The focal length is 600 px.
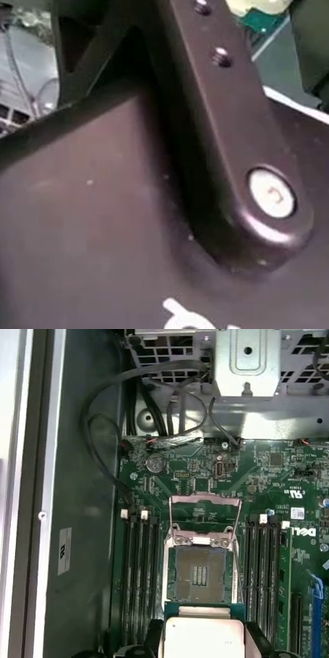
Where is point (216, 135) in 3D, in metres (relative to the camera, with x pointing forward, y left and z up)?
(0.064, -0.006, 0.003)

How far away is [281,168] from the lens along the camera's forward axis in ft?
0.22

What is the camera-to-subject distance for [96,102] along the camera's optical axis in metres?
0.07

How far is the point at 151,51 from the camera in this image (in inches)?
3.04

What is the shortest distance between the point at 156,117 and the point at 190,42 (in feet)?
0.03

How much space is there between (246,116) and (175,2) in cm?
1.9

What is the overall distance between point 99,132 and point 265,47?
256 millimetres

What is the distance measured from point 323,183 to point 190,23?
0.03m

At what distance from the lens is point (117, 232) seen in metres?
0.06

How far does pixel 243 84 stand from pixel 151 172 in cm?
1.7

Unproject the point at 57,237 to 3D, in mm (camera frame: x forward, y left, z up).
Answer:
(56, 10, -7)

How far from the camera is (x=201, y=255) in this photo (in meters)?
0.06

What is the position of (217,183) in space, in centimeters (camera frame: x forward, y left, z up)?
(6.1, -0.5, -0.2)

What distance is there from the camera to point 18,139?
0.06 meters

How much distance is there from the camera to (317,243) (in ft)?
0.23

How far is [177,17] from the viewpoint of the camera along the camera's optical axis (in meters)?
0.07

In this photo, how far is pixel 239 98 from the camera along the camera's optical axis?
0.07 meters
